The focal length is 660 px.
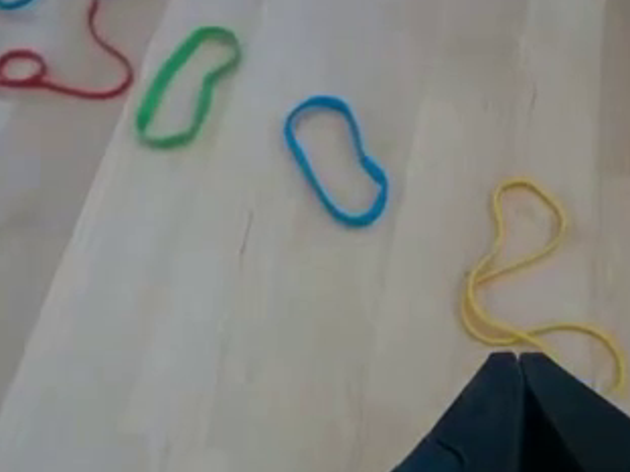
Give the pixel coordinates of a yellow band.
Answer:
(479, 276)

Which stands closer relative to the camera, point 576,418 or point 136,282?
point 576,418

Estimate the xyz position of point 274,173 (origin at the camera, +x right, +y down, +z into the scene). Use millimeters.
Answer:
(-17, -29, 320)

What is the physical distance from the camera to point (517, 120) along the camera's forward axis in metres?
0.328

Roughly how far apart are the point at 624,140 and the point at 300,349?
0.196 meters

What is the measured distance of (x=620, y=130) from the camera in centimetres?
32.4

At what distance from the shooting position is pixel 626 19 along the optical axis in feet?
1.166

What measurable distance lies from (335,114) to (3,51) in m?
0.163

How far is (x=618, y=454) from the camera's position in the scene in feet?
0.209

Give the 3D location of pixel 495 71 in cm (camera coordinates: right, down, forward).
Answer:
(9.6, -8.7, 34.1)

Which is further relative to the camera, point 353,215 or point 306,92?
point 306,92

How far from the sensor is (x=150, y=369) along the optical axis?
282 mm

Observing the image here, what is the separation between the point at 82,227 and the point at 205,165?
60mm

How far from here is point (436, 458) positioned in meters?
0.067

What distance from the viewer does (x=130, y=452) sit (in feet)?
0.881

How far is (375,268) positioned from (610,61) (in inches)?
7.10

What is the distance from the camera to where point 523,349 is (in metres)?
0.277

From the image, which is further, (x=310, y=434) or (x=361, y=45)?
(x=361, y=45)
